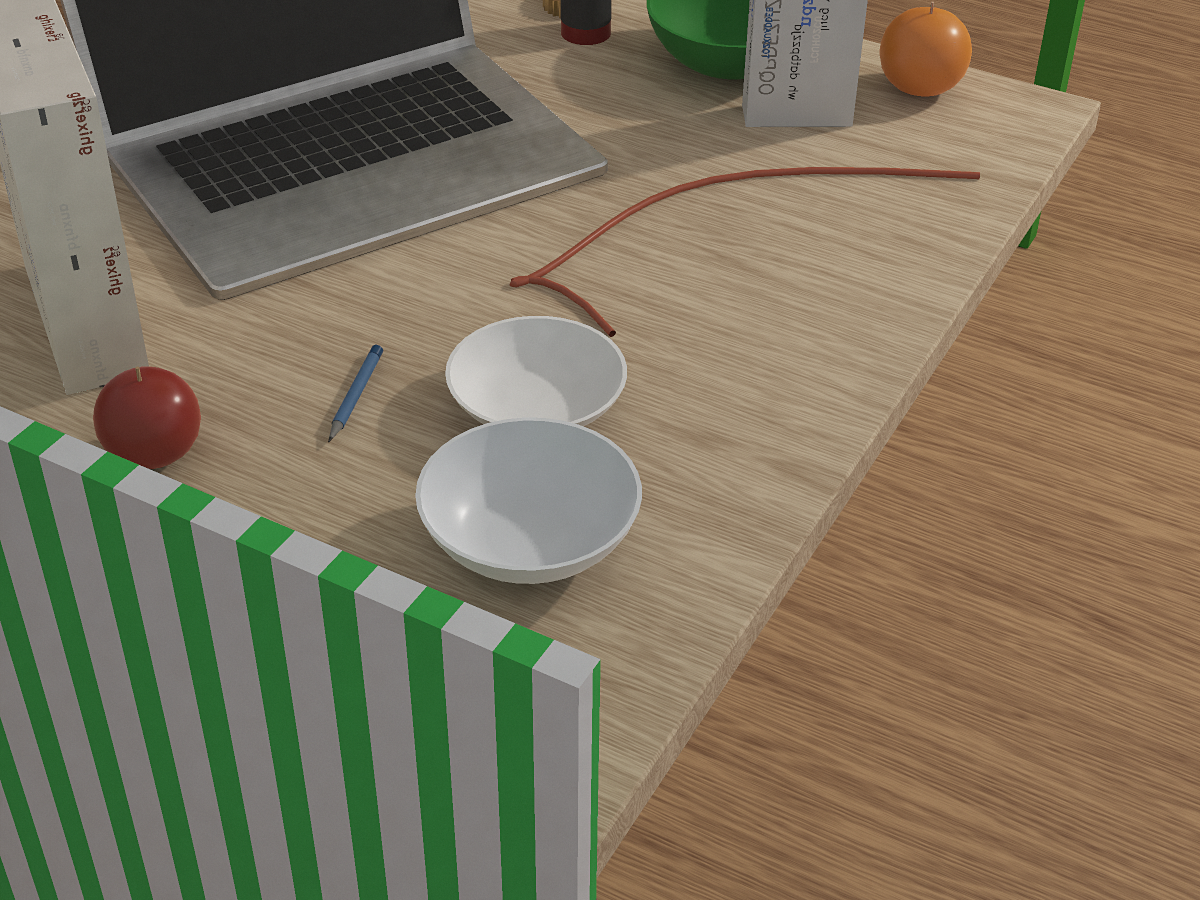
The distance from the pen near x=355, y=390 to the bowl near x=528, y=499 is 0.16m.
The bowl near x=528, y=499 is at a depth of 1.13m.
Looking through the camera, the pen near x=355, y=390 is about 1.20m away.
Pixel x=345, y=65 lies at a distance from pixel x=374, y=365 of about 0.39m.
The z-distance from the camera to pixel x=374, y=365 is 1.23m.
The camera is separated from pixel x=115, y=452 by 1.13m.
